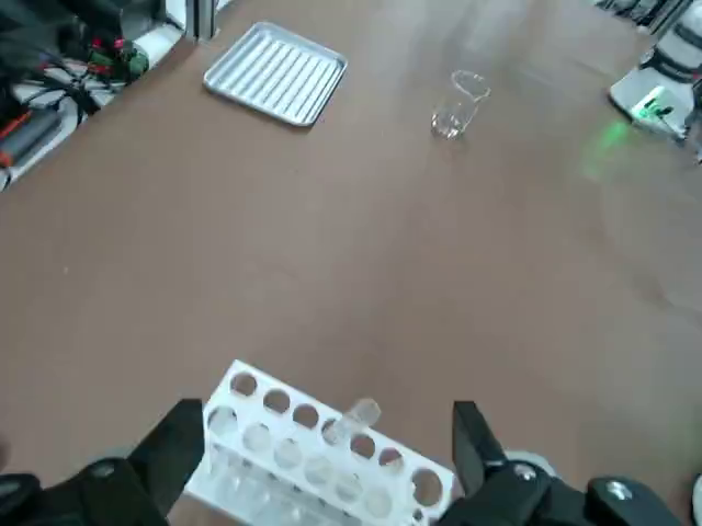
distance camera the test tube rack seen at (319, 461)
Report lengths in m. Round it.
0.35 m
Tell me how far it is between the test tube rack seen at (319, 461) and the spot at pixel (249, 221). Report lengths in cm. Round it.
35 cm
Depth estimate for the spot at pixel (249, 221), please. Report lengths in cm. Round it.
59 cm
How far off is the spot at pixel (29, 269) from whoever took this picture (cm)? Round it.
47 cm
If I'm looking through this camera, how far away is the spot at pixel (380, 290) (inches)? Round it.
23 in
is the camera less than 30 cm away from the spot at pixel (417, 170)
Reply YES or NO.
NO
